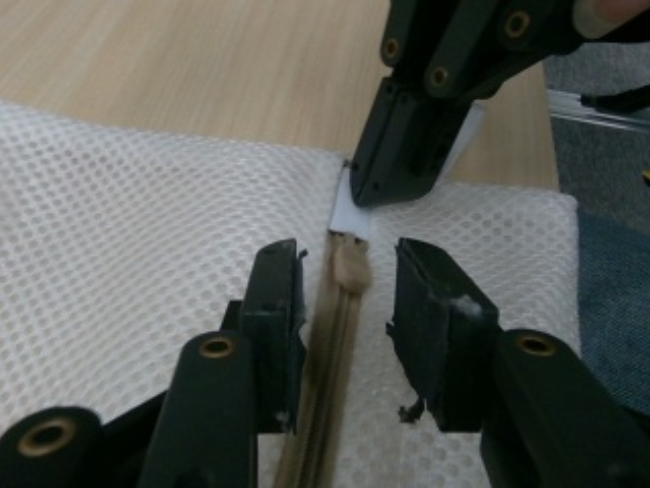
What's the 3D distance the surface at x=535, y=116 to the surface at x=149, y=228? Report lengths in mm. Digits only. 159
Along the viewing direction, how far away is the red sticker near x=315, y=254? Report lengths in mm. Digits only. Not in the image
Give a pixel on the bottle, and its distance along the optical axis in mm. No bottle visible
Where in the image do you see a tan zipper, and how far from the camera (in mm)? x=330, y=346, 110 mm
